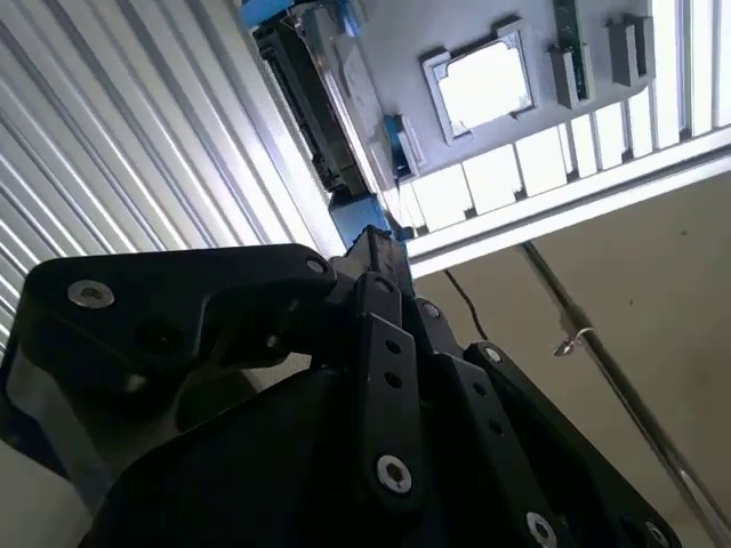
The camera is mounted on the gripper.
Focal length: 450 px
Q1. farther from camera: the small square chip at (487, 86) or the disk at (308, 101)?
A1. The small square chip

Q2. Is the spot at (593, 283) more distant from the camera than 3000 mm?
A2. No

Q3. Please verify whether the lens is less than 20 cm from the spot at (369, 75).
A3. No

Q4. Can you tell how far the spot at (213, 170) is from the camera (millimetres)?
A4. 335 mm

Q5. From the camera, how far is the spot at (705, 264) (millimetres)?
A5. 1205 mm

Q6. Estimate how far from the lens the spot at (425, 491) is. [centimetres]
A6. 6.6 cm

